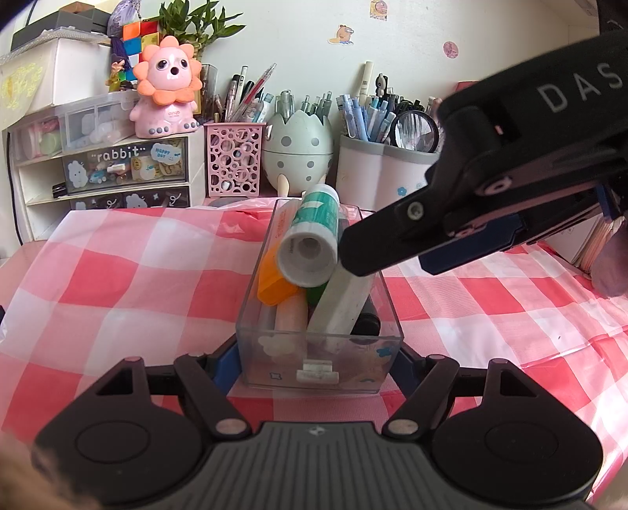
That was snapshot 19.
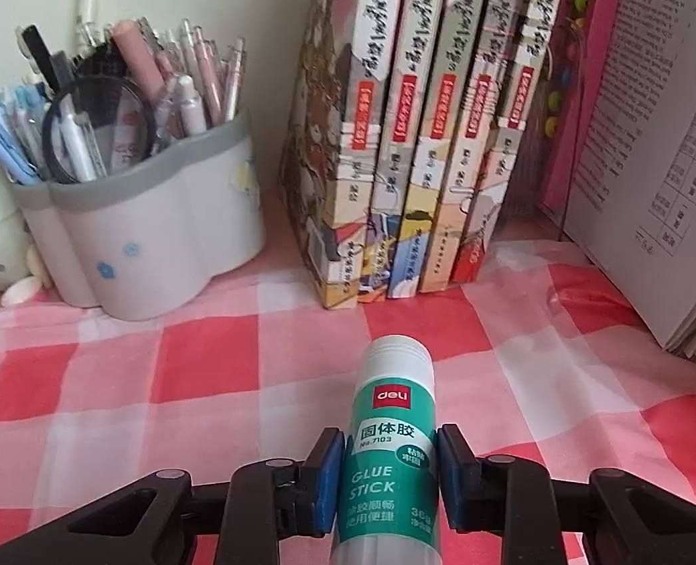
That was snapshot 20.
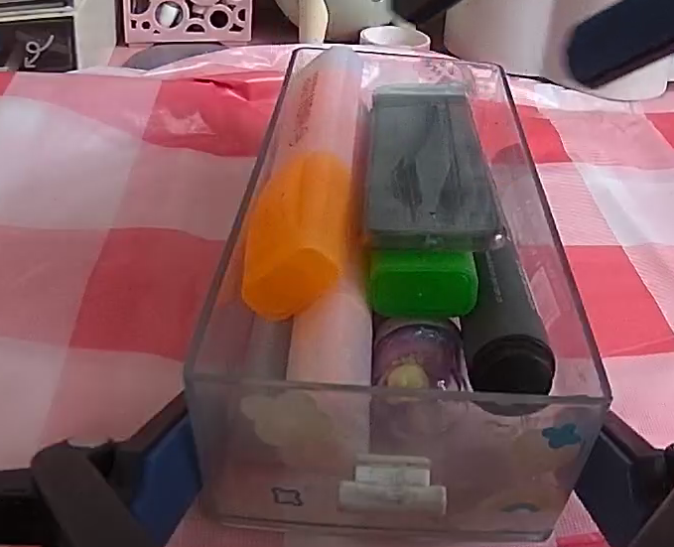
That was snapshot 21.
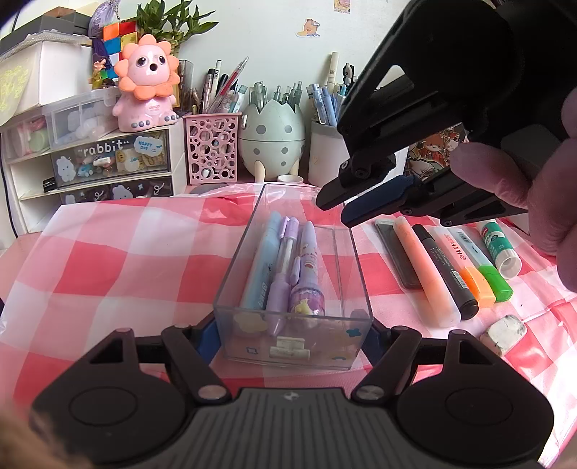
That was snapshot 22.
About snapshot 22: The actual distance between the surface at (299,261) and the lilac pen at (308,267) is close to 0.013 meters.
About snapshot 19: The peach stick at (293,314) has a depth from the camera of 0.138 meters.
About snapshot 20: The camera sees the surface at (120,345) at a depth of 0.248 meters.
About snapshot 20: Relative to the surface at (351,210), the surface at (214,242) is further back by 0.043 meters.
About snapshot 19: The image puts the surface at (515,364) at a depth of 0.160 meters.
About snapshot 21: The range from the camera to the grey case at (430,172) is 0.180 meters.
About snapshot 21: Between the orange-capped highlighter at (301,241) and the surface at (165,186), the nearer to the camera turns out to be the orange-capped highlighter at (301,241).
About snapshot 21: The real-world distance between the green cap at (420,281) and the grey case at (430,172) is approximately 0.037 meters.
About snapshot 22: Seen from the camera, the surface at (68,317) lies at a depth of 0.131 meters.
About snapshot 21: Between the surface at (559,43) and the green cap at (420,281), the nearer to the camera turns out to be the green cap at (420,281).
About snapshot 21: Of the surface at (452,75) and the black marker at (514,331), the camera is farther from the surface at (452,75).
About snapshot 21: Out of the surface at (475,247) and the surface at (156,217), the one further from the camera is the surface at (156,217).
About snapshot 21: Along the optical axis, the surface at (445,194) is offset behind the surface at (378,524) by 0.037 meters.
